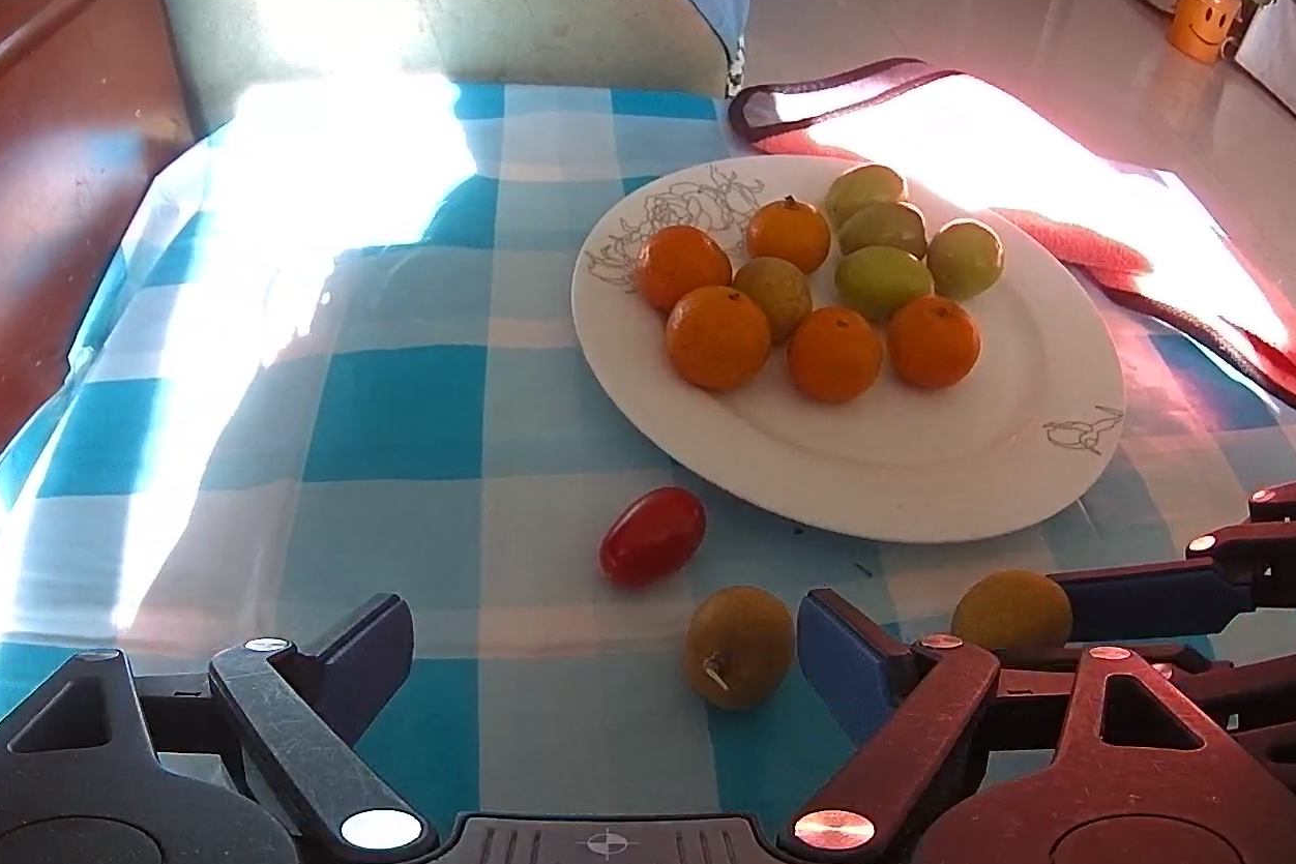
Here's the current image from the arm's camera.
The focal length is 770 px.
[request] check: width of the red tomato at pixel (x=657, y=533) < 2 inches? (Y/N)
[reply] Y
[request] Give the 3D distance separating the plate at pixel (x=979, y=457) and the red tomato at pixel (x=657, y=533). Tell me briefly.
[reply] 4.2 inches
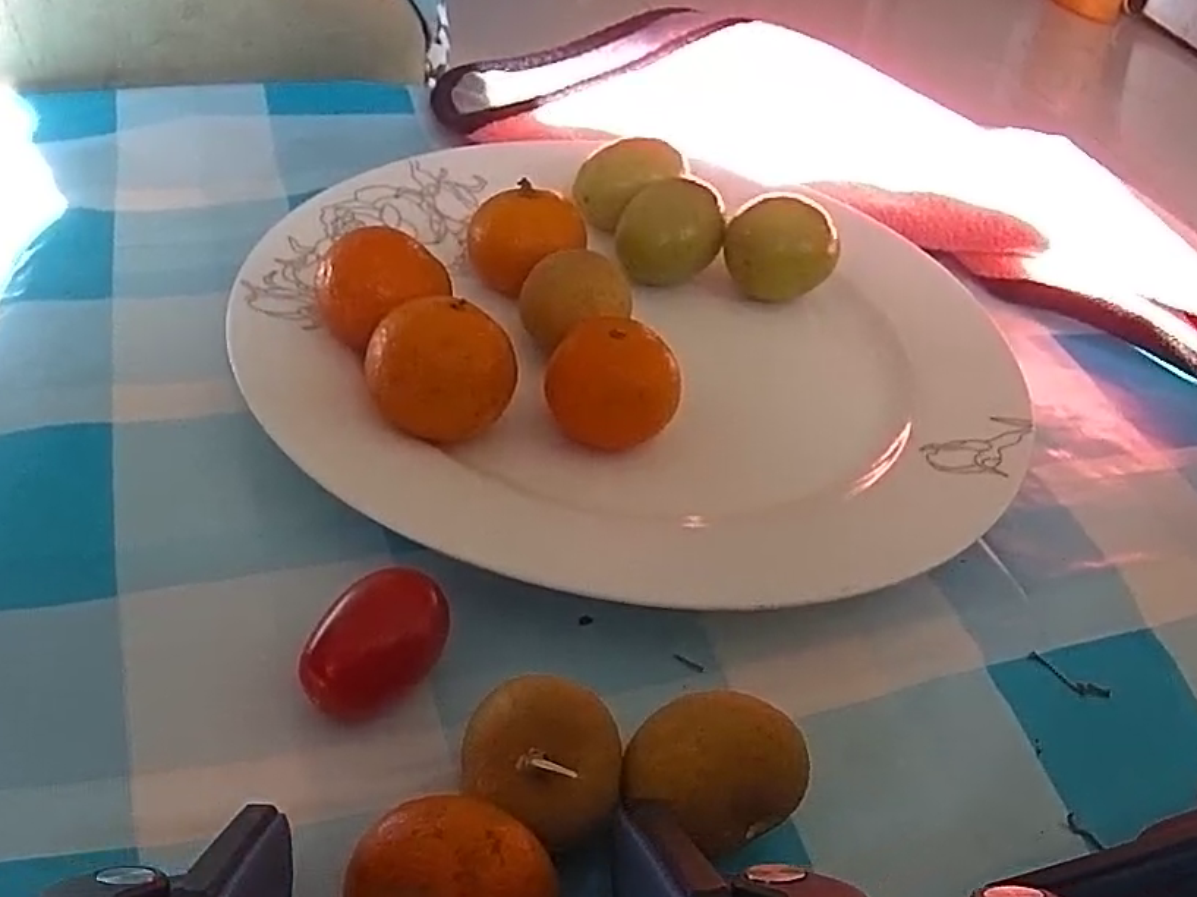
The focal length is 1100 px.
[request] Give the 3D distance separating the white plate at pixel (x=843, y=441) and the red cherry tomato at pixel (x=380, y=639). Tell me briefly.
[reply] 5.0 inches
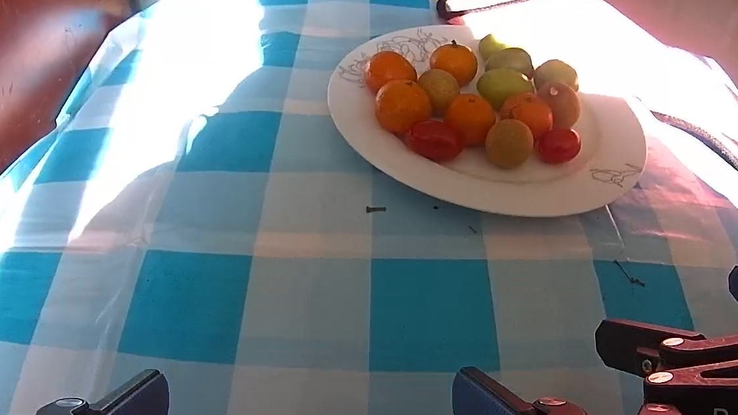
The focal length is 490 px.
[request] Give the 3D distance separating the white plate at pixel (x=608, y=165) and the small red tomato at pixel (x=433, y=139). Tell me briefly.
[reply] 4.1 inches
